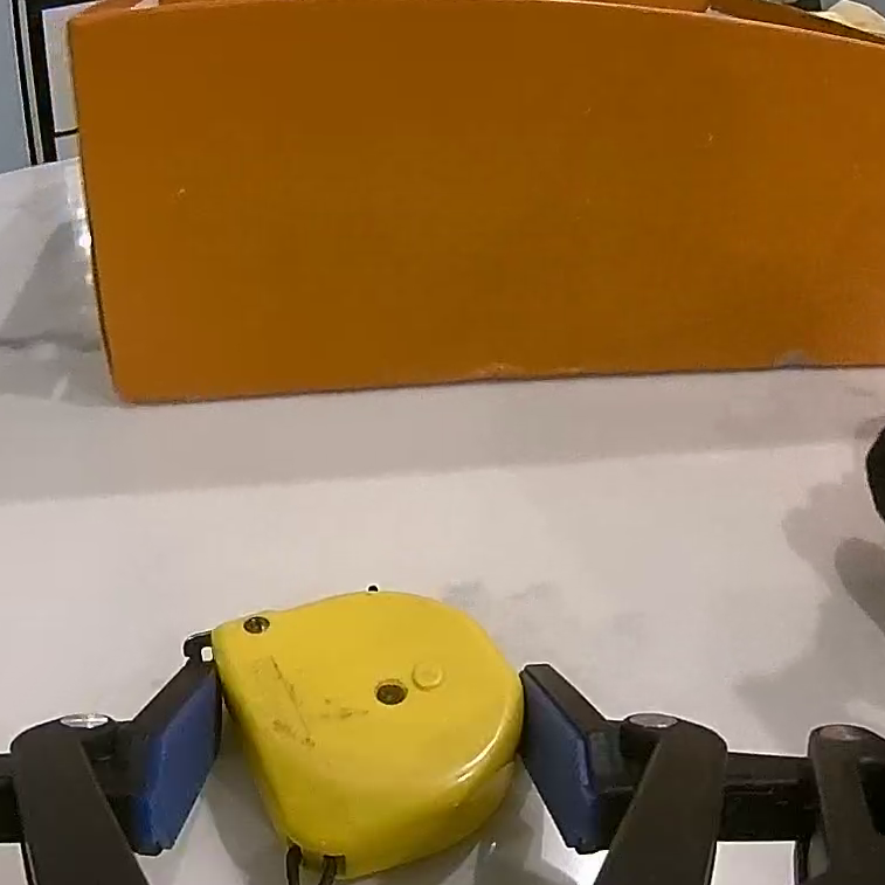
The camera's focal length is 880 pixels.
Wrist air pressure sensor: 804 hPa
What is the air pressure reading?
804 hPa

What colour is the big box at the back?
Orange

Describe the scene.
A gripper with dark blue pads has its jaws on either side of a worn yellow tape measure on a glossy white surface. A large orange box stands behind it. Part of a dark object and its shadow show at the right edge.

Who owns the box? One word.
Unknown

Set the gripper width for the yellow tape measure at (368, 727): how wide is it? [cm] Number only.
4.6

